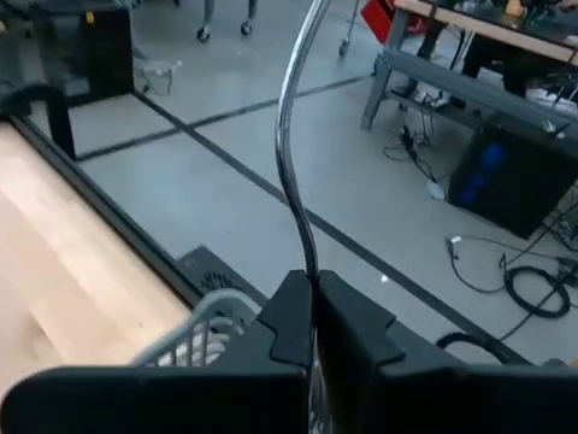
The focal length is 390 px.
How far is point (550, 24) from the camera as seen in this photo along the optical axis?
2.083 meters

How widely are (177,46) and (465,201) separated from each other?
261.6cm

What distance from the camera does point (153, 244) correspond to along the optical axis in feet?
1.350

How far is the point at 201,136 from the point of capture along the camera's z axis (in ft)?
7.464

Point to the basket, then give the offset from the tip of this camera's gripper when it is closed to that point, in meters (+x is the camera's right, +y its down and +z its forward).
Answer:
(200, 324), offset (-0.053, 0.039, 0.096)

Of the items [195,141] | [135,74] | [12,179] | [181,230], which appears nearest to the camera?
[12,179]

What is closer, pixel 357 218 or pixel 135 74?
pixel 357 218

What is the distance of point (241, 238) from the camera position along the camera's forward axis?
171.1 cm

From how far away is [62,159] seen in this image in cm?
49.3

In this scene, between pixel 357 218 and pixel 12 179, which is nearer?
pixel 12 179

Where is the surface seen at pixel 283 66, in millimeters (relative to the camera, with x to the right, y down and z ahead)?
(-53, -1302, 3374)

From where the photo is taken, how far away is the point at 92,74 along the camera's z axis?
226.9 cm

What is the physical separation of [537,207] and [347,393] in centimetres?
238.9

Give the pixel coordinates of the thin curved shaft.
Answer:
(310, 256)

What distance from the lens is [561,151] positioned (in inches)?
74.58

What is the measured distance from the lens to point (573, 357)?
63.32 inches

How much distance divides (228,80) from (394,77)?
4.014 feet

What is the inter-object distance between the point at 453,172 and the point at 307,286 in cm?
244.2

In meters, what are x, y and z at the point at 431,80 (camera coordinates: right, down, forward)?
(0.843, -0.811, 2.340)
